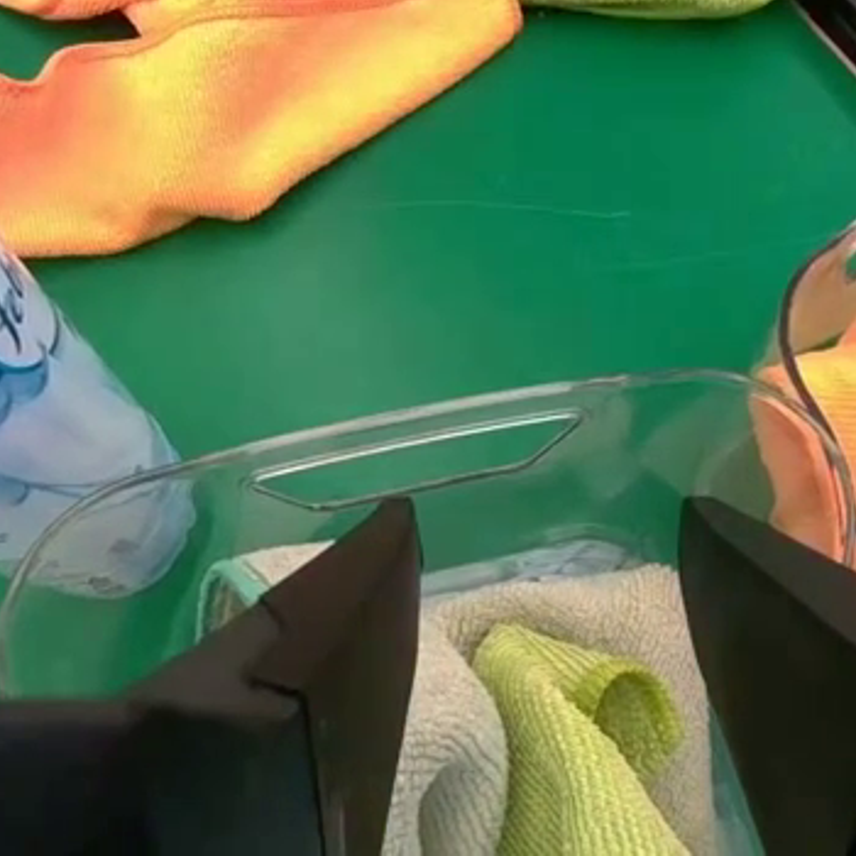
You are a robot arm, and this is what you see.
**Relative to the gripper, is the basket near 429,475 on the left?**
yes

**Please estimate how far the basket near 429,475 lies ahead of the gripper tips along its pointing axis. A rough figure will do. Reply in plain English.**
15 centimeters ahead.

